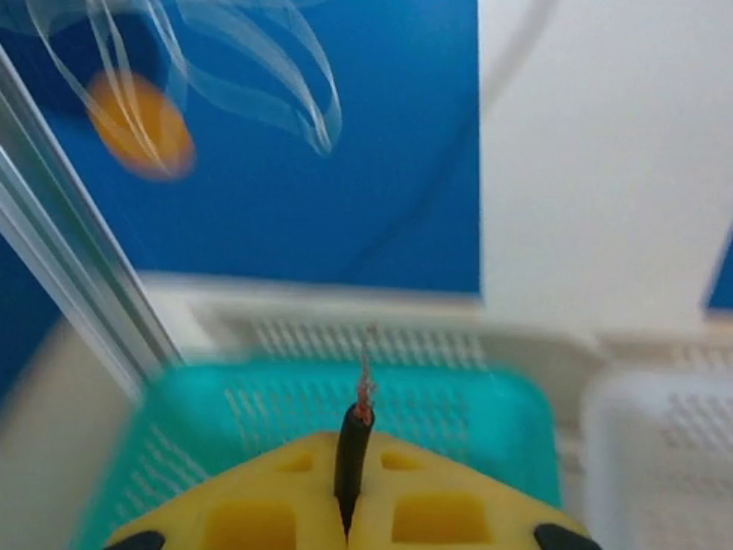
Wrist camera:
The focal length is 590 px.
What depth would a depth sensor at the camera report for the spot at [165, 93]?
Around 305 millimeters
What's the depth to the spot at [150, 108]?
Around 314 millimeters
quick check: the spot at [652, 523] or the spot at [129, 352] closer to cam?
The spot at [652, 523]
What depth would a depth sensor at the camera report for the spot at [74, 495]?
Around 434 millimeters
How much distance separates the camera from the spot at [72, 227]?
Around 378 millimeters
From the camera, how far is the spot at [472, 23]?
Around 247 millimeters
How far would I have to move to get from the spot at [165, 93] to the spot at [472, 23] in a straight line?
Around 162 millimeters
